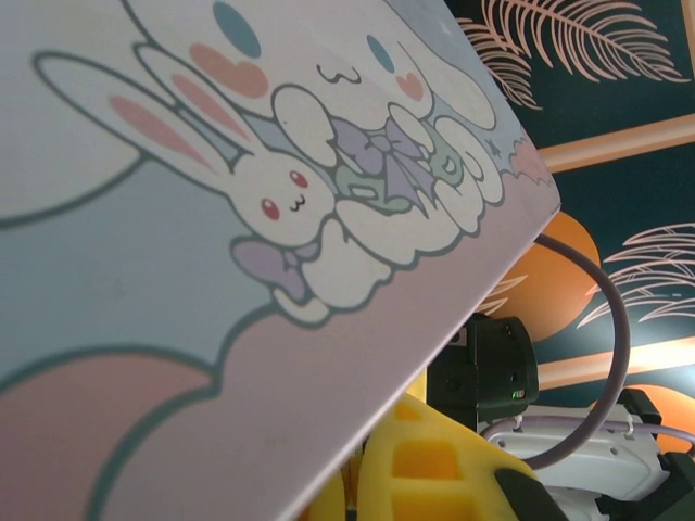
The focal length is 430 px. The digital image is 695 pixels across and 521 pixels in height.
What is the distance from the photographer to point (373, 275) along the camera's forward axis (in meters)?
0.076

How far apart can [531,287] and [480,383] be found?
49.6 cm

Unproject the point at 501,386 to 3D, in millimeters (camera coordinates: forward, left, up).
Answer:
(262, -95, -76)

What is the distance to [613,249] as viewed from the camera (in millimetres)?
686

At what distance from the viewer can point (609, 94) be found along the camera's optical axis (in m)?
0.670

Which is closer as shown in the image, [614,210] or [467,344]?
[467,344]

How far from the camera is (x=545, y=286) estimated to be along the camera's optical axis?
0.702 m

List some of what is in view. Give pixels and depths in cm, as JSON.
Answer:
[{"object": "box", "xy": [217, 217], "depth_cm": 6.3}]

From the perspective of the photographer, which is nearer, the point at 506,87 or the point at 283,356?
the point at 283,356

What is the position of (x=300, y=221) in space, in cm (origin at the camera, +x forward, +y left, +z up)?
(7.2, 0.8, 0.7)

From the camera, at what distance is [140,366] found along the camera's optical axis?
0.160 feet

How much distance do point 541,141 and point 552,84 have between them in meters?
0.092

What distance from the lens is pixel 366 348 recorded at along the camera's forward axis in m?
0.067

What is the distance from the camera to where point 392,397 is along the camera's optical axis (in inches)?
2.56

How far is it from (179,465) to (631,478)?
39.8 centimetres

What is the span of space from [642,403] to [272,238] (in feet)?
1.410

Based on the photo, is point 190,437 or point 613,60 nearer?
point 190,437

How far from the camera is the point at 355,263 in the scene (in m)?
0.075
